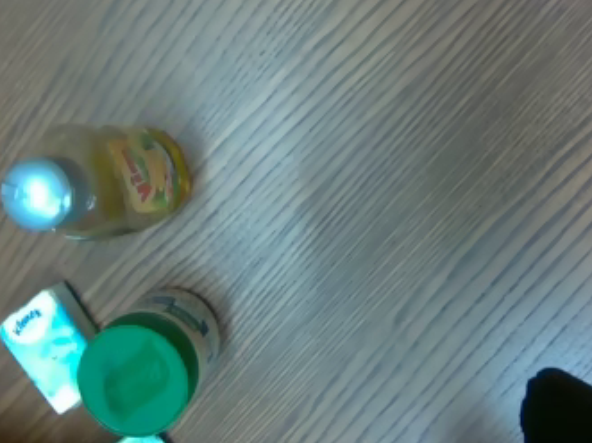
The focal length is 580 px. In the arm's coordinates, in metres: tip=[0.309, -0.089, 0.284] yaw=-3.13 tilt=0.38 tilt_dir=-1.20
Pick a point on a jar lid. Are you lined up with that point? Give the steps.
Jar lid: pixel (135, 388)
Going straight down, the gripper lands at: (310, 204)
Error right in the image: about -0.093 m
Error up in the image: about -0.098 m
Image right, in the arm's axes = (cos(yaw), sin(yaw)) = (cos(-3.13), sin(-3.13)) = (-1.000, -0.012)
Image up, in the arm's axes = (-sin(yaw), cos(yaw)) = (0.012, -1.000)
Move = error right * image right + error up * image up = -0.093 * (-1.000, -0.012) + (-0.098) * (0.012, -1.000) = (0.092, 0.099) m
Target = tip + move = (0.309, -0.089) + (0.092, 0.099) = (0.401, 0.010) m
Distance to move = sqrt(0.092^2 + 0.099^2) = 0.135 m
Lined up (within 0.02 m)? 0.135 >= 0.02, so no
